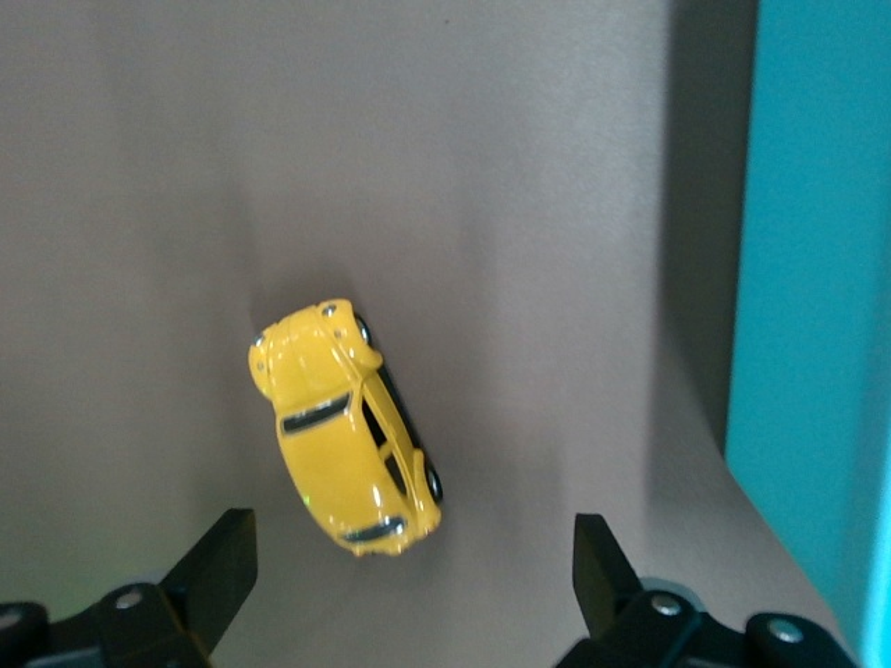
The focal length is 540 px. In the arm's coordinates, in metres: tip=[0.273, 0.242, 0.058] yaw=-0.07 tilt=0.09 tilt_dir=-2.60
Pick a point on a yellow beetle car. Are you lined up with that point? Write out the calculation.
Yellow beetle car: pixel (364, 473)
Spot straight below the gripper: (435, 468)
Error right in the picture ≈ -0.023 m
Error up in the picture ≈ 0.009 m
Picture right, in the arm's axes = (cos(yaw), sin(yaw)) = (cos(-0.07), sin(-0.07)) = (0.998, -0.070)
Picture up, in the arm's axes = (-sin(yaw), cos(yaw)) = (0.070, 0.998)
Move = error right * picture right + error up * picture up = -0.023 * (0.998, -0.070) + 0.009 * (0.070, 0.998) = (-0.022, 0.011) m
Goal = tip + move = (0.273, 0.242) + (-0.022, 0.011) = (0.251, 0.253) m
Distance to move = sqrt((-0.022)^2 + 0.011^2) = 0.025 m
Lined up (within 0.02 m)? 0.025 >= 0.02, so no
